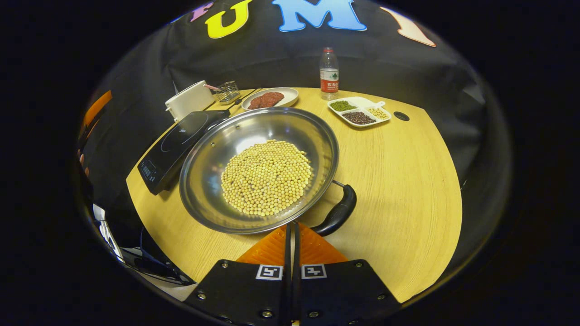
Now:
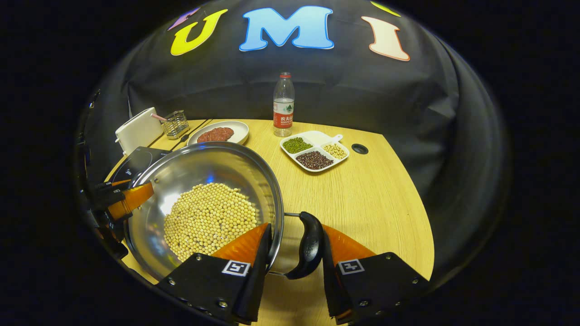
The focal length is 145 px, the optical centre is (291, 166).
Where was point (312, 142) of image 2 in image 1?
[357, 105]
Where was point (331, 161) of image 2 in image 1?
[374, 120]
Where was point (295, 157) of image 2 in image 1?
[341, 114]
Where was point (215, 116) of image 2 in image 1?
[265, 85]
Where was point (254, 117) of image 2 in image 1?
[301, 85]
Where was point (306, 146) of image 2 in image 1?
[351, 107]
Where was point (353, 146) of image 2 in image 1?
[395, 113]
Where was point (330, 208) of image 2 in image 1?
[371, 157]
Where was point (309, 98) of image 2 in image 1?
[352, 69]
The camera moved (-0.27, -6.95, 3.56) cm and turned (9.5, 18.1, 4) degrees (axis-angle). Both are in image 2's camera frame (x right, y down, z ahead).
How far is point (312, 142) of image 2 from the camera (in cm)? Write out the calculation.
Same point in image 1: (357, 105)
Lens distortion: too large to triangulate
Depth ≈ 39.3 cm
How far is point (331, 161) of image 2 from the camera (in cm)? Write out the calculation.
Same point in image 1: (374, 120)
Lens distortion: too large to triangulate
Depth ≈ 33.8 cm
